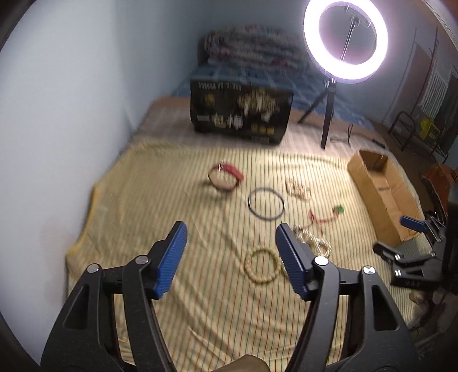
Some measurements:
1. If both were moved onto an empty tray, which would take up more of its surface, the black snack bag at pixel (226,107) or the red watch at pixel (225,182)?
The black snack bag
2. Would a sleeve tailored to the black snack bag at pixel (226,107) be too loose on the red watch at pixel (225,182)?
Yes
